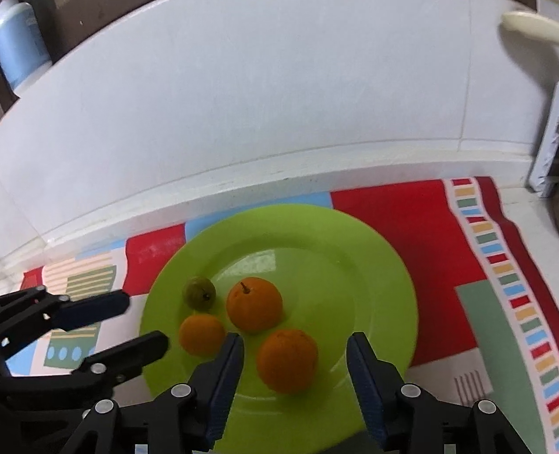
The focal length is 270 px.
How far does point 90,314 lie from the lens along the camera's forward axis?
13.7 centimetres

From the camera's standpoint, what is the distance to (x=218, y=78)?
203mm

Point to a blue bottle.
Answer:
[19,43]

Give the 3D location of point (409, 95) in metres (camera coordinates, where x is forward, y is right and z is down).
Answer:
(0.212, 0.117, -0.128)

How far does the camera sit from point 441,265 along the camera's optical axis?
199 millimetres

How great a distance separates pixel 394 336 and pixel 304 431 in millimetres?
82

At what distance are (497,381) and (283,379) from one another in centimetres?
15.3

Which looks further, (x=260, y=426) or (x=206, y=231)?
(x=206, y=231)

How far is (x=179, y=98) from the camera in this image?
211mm

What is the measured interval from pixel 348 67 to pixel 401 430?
0.244m

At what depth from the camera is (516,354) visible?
0.416 feet

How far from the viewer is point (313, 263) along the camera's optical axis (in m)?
0.219

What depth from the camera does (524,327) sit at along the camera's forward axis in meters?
0.138

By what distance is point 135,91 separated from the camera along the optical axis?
19.9 centimetres

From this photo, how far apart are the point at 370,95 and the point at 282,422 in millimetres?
264

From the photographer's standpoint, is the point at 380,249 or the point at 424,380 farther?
the point at 380,249

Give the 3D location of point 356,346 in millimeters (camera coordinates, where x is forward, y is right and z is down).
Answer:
(94, 30, 45)

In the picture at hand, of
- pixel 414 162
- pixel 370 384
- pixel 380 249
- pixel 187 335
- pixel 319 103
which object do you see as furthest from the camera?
pixel 414 162
